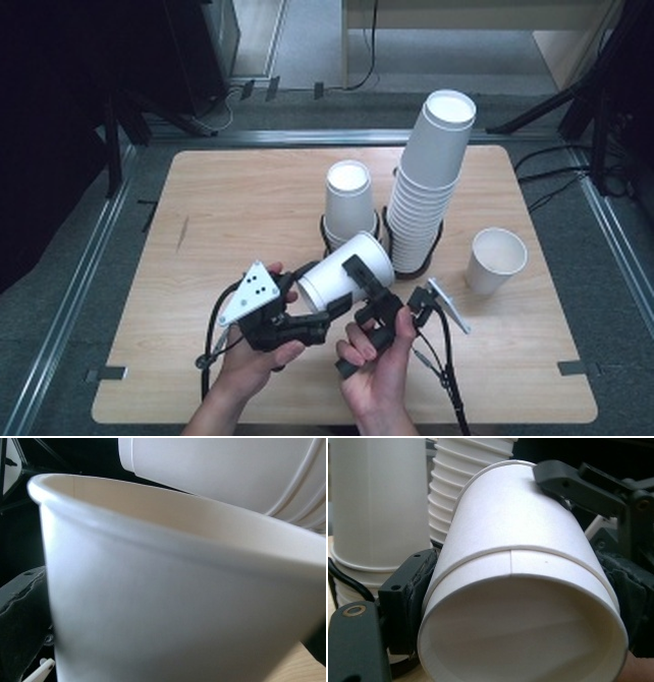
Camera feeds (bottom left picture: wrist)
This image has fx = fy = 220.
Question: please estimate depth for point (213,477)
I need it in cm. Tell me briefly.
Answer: Point (213,477) has a depth from the camera of 13.9 cm.

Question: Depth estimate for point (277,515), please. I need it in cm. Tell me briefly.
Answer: Point (277,515) sits 14.7 cm from the camera.

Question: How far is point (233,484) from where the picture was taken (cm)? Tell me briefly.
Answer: The distance from the camera to point (233,484) is 13.9 cm.

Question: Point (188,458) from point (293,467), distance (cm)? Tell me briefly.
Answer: The distance separating point (188,458) and point (293,467) is roughly 5.7 cm.

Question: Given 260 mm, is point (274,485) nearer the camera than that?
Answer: Yes.

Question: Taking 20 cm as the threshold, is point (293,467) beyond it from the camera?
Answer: No.

